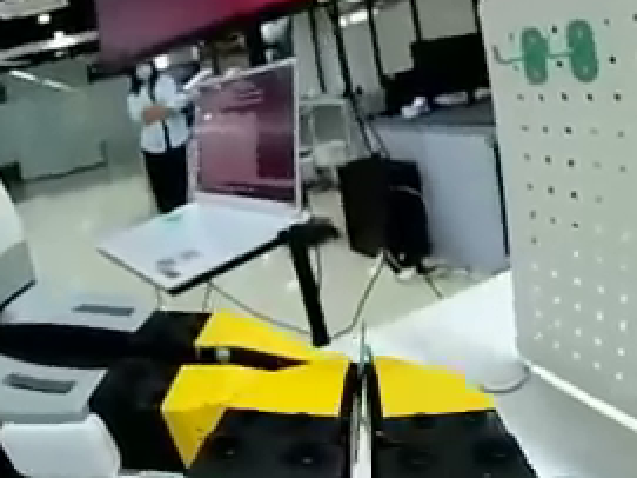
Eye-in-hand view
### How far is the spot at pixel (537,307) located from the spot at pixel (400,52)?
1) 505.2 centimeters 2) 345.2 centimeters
1

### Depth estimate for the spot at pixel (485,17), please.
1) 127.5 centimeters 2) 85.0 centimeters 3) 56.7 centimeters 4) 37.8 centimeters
4

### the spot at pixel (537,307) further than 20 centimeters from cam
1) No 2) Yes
2

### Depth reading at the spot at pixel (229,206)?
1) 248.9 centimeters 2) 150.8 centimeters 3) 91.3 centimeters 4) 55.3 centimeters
3

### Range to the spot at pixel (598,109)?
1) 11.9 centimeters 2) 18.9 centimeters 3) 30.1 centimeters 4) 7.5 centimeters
3

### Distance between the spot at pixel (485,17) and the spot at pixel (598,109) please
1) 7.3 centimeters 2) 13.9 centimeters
2

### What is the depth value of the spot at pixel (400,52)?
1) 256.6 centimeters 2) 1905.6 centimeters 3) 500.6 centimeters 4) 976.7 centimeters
3

